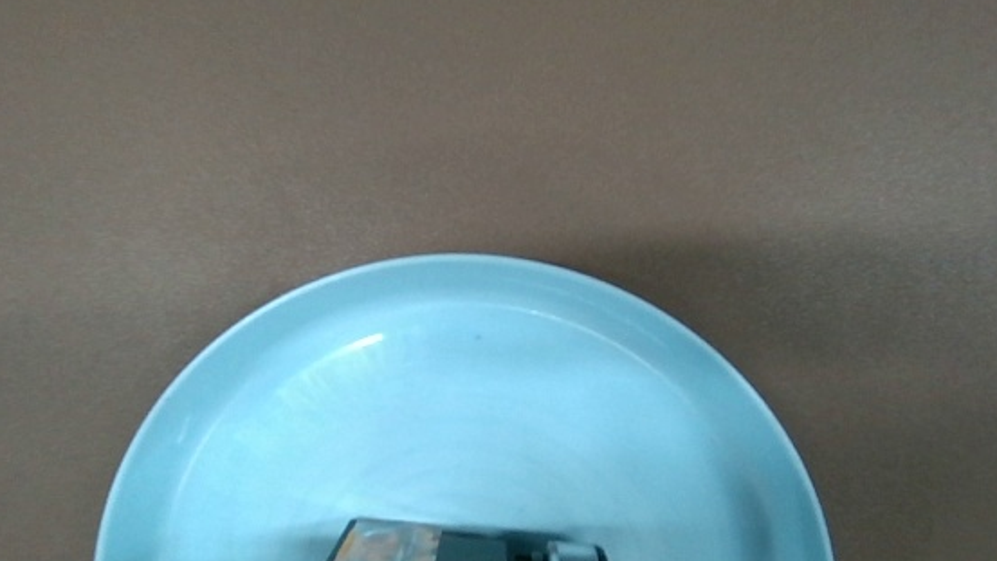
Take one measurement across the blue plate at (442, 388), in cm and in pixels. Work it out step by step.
Real size ~ 17.6 cm
Edges: (101, 531), (824, 531)
Size in pixels = 824 - 101 = 723 px
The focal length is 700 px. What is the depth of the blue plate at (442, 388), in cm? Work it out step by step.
Depth = focal length * real size / size in pixels = 700 * 17.6 / 723 = 17.0 cm
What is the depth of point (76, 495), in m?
0.19
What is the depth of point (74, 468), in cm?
19.1
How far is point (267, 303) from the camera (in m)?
0.17
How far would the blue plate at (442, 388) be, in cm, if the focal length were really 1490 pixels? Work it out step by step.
Depth = focal length * real size / size in pixels = 1490 * 17.6 / 723 = 36.3 cm
